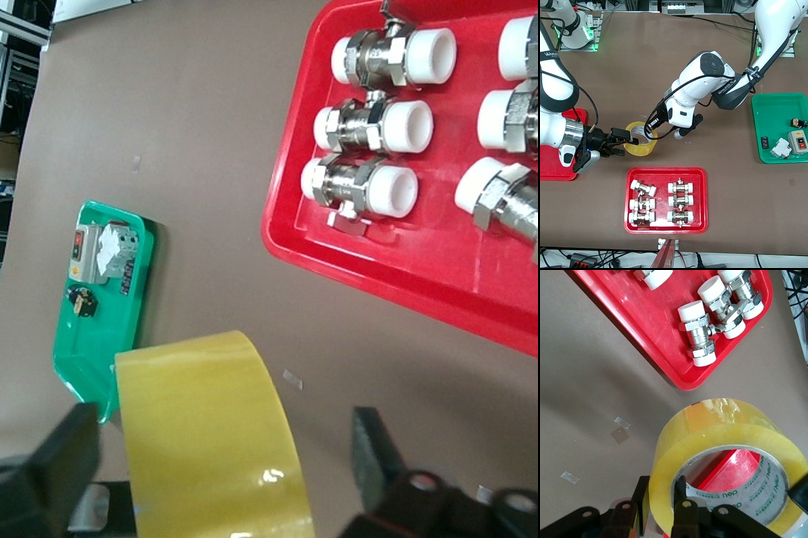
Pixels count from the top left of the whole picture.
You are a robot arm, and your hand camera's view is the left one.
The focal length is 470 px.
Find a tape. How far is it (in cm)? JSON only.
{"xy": [214, 441], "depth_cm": 15.2}
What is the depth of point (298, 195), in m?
0.49
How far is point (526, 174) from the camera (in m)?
0.30
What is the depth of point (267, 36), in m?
0.57
